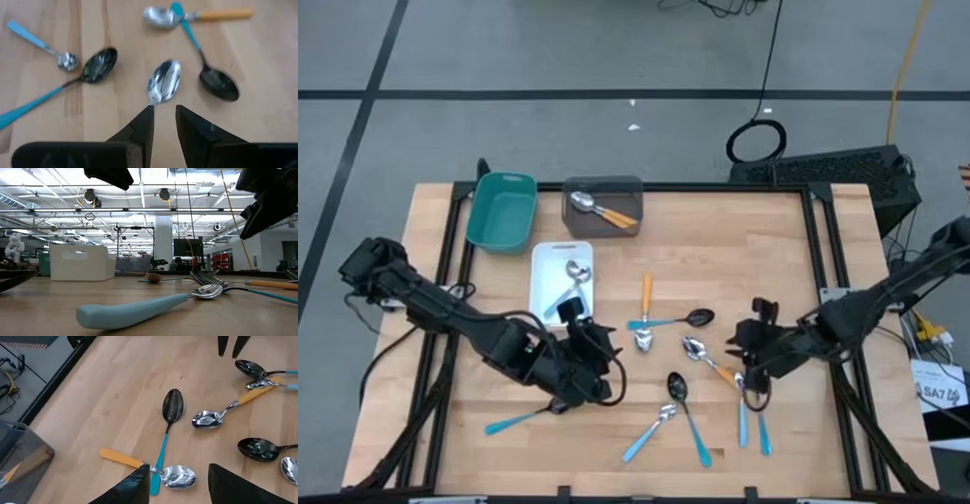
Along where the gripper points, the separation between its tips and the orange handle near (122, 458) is 8 inches.
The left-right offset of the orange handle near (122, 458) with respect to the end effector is 3 inches left.
